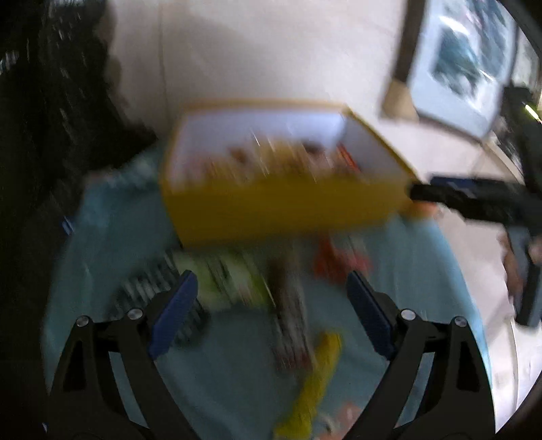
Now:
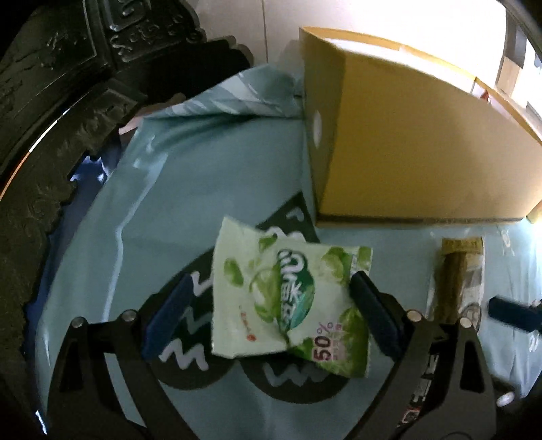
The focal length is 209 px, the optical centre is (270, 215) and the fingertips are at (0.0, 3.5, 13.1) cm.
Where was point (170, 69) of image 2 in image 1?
[102, 149]
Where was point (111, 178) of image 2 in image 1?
[75, 231]
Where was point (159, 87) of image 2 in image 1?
[97, 163]
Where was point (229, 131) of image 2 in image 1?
[143, 196]
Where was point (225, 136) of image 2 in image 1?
[140, 200]
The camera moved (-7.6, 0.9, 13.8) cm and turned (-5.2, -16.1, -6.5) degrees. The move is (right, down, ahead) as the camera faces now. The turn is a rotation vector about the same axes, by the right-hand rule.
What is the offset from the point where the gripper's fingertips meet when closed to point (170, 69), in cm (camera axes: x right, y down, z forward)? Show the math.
Same point in image 1: (102, 149)
Lens distortion: too large to triangulate
Estimated depth ≈ 18.8 cm
Right of the camera ≈ -12.4 cm
Down from the camera ≈ -18.2 cm
Offset = (right, down, depth) − fingertips = (-12.4, -18.2, 18.8) − (0.0, 3.5, 13.1) = (-12.4, -21.7, 5.7) cm
Between the fingers? no
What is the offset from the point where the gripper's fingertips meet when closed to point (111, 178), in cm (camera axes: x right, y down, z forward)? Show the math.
Same point in image 1: (75, 231)
Lens distortion: too large to triangulate
Estimated depth ≈ 18.6 cm
Right of the camera ≈ -18.2 cm
Down from the camera ≈ -4.3 cm
Offset = (right, down, depth) − fingertips = (-18.2, -4.3, 18.6) − (0.0, 3.5, 13.1) = (-18.2, -7.8, 5.5) cm
Between the fingers? no
